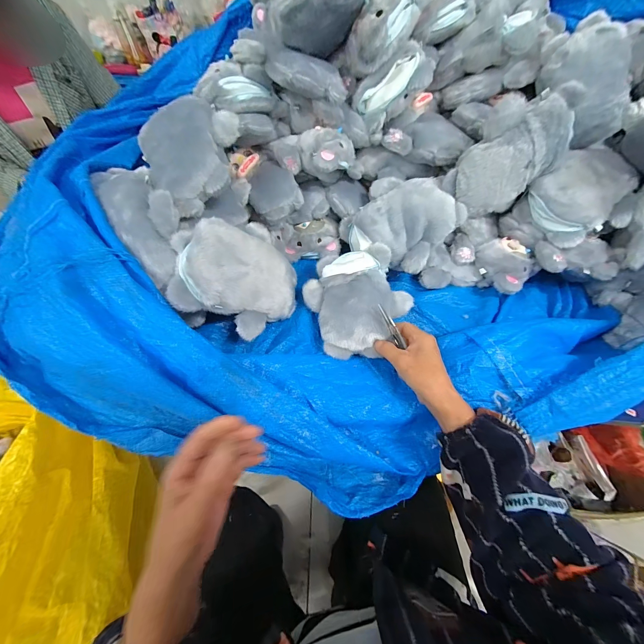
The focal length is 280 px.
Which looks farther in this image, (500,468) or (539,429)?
(539,429)

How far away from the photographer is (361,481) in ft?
1.26

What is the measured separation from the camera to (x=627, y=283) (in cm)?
44.2

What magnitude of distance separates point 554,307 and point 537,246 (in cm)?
11.5

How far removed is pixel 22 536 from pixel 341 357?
71.9cm

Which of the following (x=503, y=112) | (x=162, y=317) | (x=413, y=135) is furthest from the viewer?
(x=413, y=135)

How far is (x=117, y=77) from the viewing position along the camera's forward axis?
1.21 m

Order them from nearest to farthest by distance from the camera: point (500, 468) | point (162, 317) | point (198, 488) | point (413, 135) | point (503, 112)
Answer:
1. point (198, 488)
2. point (500, 468)
3. point (162, 317)
4. point (503, 112)
5. point (413, 135)

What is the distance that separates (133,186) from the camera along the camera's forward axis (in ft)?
1.20

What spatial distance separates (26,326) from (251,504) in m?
0.40

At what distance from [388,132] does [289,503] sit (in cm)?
88.3

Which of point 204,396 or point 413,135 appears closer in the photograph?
point 204,396

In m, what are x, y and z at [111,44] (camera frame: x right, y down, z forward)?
(-0.980, -1.295, 1.297)

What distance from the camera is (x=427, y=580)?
376mm

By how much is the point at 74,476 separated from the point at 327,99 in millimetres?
910

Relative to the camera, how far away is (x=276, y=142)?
1.548 ft

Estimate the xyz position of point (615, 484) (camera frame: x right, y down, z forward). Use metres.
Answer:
(0.688, 0.381, 0.653)

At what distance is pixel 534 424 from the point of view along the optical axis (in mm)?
350

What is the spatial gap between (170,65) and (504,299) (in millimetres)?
1065

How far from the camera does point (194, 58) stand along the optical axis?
77.0 cm

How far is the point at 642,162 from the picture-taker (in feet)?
1.33

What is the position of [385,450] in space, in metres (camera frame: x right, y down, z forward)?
(0.085, 0.173, 0.376)

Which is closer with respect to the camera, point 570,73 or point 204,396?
point 204,396
